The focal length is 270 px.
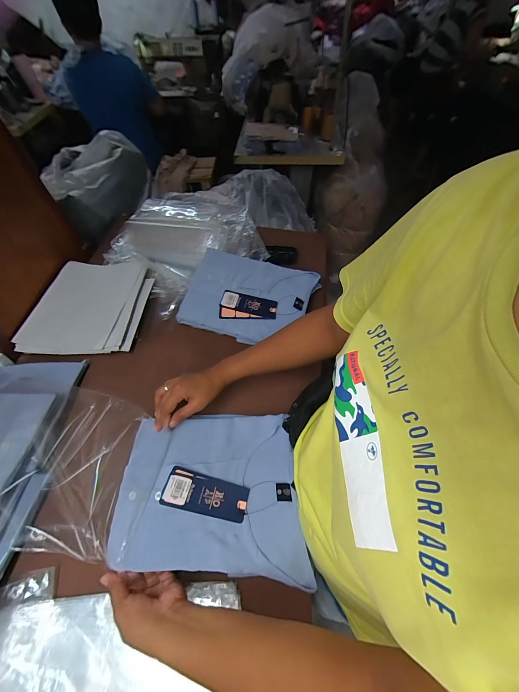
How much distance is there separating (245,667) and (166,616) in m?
0.098

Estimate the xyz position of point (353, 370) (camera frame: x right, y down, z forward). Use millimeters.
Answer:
(86, 22, 246)

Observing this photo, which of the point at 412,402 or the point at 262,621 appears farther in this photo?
the point at 262,621

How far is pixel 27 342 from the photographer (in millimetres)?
567

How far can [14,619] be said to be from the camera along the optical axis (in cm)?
33.3

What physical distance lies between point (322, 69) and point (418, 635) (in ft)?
5.611

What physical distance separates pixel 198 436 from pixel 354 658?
0.312 metres

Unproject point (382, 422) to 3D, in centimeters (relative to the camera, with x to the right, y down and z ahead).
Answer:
(9.7, 6.0, 21.0)

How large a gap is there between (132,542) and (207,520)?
3.81 inches

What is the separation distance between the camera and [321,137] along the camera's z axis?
1370 mm

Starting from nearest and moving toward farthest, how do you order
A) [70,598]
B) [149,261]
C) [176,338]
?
1. [70,598]
2. [176,338]
3. [149,261]

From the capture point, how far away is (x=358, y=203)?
1.332 meters

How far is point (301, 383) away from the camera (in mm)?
511

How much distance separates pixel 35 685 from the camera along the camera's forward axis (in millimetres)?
290

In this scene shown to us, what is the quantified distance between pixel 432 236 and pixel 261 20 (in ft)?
7.059

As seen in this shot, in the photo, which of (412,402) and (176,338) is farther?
(176,338)

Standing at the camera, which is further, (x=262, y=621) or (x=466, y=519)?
(x=262, y=621)

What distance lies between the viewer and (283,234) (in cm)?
82.1

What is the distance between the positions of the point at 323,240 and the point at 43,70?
8.139 ft

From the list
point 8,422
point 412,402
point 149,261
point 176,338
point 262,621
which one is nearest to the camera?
point 412,402

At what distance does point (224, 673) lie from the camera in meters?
0.250

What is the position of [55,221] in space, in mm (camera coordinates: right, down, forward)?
(-523, -320, 684)

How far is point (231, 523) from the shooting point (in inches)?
14.62
